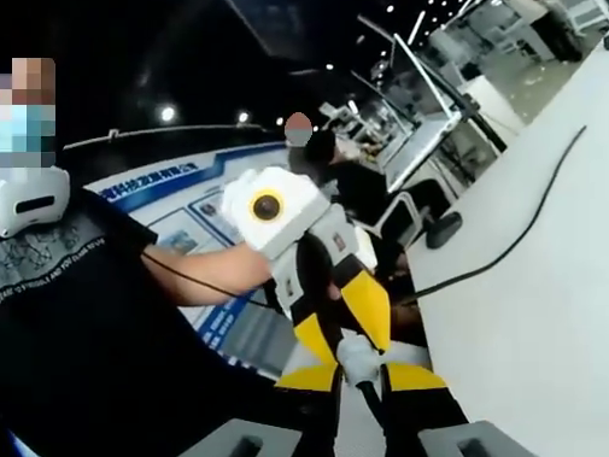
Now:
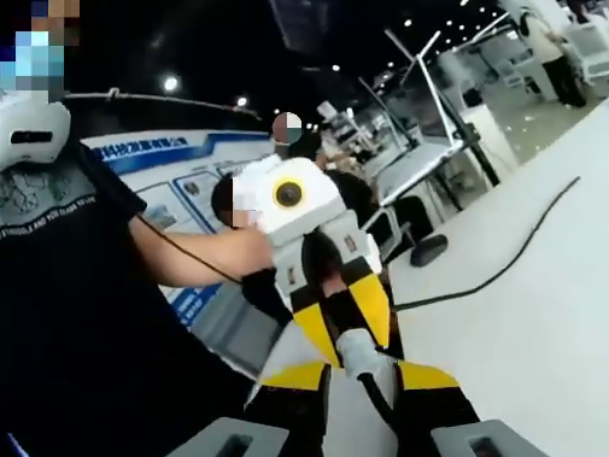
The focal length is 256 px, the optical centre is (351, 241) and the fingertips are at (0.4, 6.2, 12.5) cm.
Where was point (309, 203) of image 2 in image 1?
[289, 211]
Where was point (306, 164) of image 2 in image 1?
[278, 173]
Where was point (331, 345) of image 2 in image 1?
[331, 354]
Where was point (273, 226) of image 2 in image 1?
[260, 241]
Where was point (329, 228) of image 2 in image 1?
[318, 229]
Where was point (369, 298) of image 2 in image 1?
[362, 299]
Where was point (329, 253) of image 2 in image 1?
[321, 257]
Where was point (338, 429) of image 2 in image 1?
[351, 431]
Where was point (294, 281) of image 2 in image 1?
[292, 292]
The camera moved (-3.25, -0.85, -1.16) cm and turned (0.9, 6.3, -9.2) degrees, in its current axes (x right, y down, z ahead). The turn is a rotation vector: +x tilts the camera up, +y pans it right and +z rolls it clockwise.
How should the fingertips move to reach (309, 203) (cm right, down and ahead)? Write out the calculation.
Match in image 1: (289, 211)
Lens distortion: small
Without the rotation = (289, 211) rotated by (-0.9, -6.3, 9.2) degrees = (264, 202)
Disparity in x = 264 - 309 = -45 px
Pixels from centre = 264 - 351 = -87 px
Depth = (focal length · move right - pixels from centre · move ahead) / disparity = (256 · (-3.25) - (-87) · (-1.16)) / (-45) = (-832 - 100.92) / (-45) = -932.92 / (-45) = 20.7 cm
Right of the camera = (x - centre x) · depth / focal length = (309 - 351) · 20.7 / 256 = -3.4 cm
Down from the camera = (y - centre y) · depth / focal length = (203 - 241) · 20.7 / 256 = -3.1 cm
Offset = (right, down, depth) - fingertips = (-3.4, -3.1, 20.7) - (0.4, 6.2, 12.5) = (-3.8, -9.3, 8.2) cm
Between the fingers? no
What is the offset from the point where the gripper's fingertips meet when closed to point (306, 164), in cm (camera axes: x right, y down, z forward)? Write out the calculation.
Match in image 1: (278, 173)
Lens distortion: small
Without the rotation = (278, 173) rotated by (-0.9, -6.3, 9.2) degrees = (259, 161)
Disparity in x = 259 - 306 = -47 px
Pixels from centre = 259 - 351 = -92 px
Depth = (focal length · move right - pixels from centre · move ahead) / disparity = (256 · (-3.25) - (-92) · (-1.16)) / (-47) = (-832 - 106.72) / (-47) = -938.72 / (-47) = 20.0 cm
Right of the camera ≈ -3.7 cm
Down from the camera ≈ -6.3 cm
Offset = (right, down, depth) - fingertips = (-3.7, -6.3, 20.0) - (0.4, 6.2, 12.5) = (-4.1, -12.5, 7.5) cm
Between the fingers? no
